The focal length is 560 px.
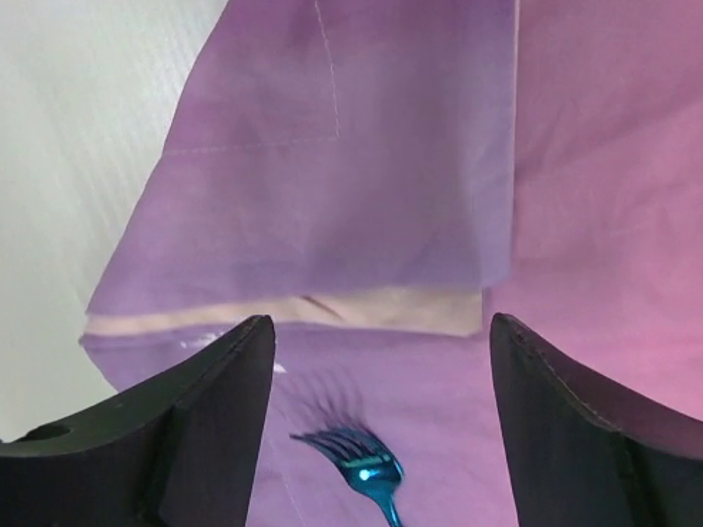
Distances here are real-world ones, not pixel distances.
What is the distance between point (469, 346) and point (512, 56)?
88 millimetres

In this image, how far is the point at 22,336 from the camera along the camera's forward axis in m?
0.220

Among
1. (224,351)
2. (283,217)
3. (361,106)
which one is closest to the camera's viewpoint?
(224,351)

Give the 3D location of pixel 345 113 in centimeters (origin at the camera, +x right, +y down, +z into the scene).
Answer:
(-0.1, -4.1, 15.0)

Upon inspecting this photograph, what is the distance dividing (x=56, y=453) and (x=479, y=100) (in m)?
0.121

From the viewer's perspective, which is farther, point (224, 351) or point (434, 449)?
point (434, 449)

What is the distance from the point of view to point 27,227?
0.193 m

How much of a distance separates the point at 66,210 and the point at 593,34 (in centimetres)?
16.6

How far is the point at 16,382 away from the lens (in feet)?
0.768

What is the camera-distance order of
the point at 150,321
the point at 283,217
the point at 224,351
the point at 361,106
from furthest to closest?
1. the point at 150,321
2. the point at 283,217
3. the point at 361,106
4. the point at 224,351

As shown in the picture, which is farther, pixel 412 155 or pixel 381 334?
pixel 381 334

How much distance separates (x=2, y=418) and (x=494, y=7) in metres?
0.255

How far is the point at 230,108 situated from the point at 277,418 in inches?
4.45

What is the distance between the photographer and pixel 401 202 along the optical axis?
0.158 m

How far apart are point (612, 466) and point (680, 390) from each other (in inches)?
4.71

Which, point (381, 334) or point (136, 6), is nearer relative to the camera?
point (136, 6)

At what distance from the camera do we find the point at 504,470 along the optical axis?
19.9 cm

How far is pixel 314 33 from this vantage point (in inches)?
5.60

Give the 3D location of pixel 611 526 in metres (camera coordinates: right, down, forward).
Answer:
(0.033, 0.034, 0.070)

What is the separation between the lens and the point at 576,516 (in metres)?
0.082

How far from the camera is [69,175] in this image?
18.0 centimetres

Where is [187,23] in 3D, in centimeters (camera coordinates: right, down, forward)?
(-4.3, -6.4, 14.8)

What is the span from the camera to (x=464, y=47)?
0.446 ft
